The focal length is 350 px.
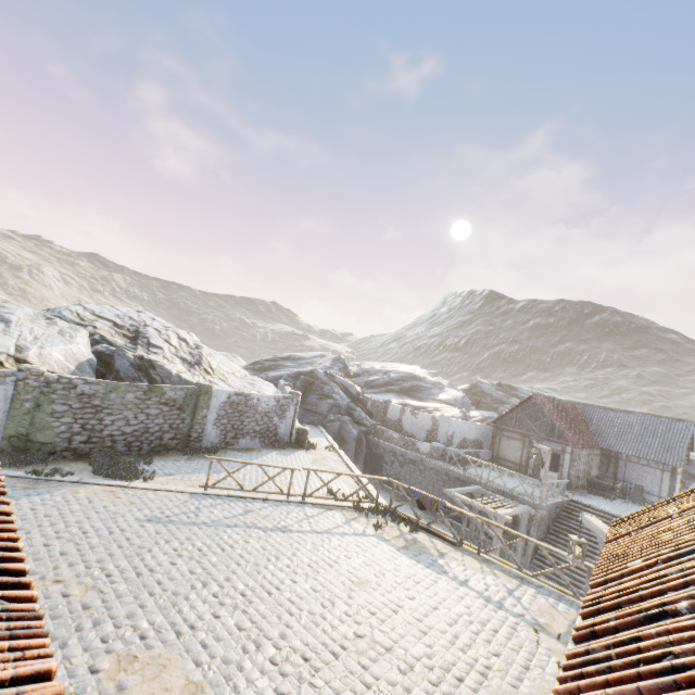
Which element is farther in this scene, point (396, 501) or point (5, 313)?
point (396, 501)

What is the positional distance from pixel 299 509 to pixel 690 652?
443 inches

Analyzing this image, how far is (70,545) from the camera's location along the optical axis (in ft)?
26.3

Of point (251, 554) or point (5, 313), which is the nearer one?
point (251, 554)

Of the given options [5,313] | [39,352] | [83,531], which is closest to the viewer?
[83,531]

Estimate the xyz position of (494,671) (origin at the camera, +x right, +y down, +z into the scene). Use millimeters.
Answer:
(2825, 6224, 6672)

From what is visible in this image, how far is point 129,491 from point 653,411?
292 ft

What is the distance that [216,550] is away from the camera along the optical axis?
8.91 meters

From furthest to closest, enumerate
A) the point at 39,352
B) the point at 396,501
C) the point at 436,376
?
the point at 436,376 → the point at 396,501 → the point at 39,352

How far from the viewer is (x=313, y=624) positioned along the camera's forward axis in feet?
22.9

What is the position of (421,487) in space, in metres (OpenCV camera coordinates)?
(5.18, 9.73, 24.22)

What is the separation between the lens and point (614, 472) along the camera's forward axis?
25.4m

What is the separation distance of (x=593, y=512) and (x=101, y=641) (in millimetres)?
23337

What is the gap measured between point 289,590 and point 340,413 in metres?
21.7

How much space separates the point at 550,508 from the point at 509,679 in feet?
51.0

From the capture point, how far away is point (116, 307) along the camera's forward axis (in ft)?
85.6

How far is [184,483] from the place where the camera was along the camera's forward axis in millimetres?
12578

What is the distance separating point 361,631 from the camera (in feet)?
23.2

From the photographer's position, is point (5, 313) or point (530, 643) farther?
point (5, 313)

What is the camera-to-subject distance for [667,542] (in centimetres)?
459

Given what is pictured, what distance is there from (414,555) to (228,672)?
6416 mm

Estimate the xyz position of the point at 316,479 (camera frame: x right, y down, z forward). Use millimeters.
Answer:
(-1405, 5989, 15773)

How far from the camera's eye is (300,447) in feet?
66.1
